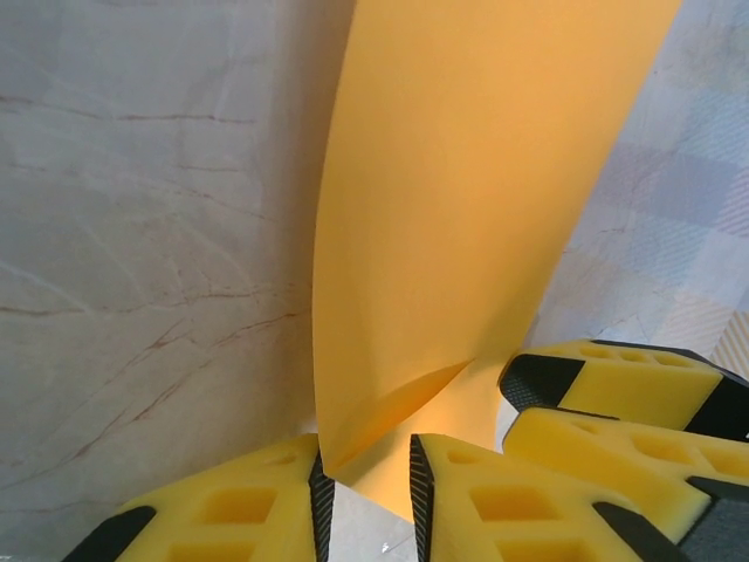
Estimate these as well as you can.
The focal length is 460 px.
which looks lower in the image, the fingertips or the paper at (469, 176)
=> the fingertips
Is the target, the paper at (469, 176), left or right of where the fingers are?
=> right
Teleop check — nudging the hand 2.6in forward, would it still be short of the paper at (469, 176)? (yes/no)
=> no
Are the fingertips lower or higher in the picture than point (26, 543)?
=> higher
